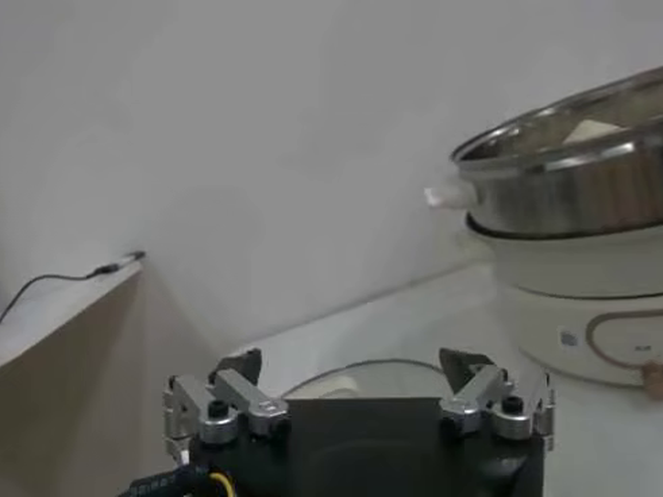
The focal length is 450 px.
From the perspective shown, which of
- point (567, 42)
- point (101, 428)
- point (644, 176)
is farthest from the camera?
point (101, 428)

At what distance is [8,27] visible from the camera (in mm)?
668

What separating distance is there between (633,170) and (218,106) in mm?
571

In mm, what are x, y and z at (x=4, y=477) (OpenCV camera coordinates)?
(-658, 460, 874)

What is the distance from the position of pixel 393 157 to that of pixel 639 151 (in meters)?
0.431

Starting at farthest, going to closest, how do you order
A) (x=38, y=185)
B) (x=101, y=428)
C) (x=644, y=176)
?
(x=101, y=428)
(x=38, y=185)
(x=644, y=176)

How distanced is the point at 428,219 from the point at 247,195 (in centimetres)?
29.8

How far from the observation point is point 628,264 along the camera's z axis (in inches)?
12.80

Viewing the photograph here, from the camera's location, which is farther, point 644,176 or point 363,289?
point 363,289

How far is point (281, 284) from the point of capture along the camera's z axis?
764 mm

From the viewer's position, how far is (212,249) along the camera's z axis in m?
0.750

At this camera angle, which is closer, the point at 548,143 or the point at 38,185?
the point at 548,143

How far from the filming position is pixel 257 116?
0.692 m

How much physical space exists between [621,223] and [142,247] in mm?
686

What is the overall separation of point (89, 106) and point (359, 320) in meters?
0.544

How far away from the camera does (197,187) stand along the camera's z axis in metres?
0.724

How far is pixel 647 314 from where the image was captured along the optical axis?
331 millimetres

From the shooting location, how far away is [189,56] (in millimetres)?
672

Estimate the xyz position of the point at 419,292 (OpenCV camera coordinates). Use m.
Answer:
(0.140, 0.070, 0.711)

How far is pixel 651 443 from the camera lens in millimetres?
321

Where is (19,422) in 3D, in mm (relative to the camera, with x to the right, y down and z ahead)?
(-604, 335, 842)

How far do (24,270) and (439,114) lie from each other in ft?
2.465

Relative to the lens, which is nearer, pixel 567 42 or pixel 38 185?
pixel 567 42
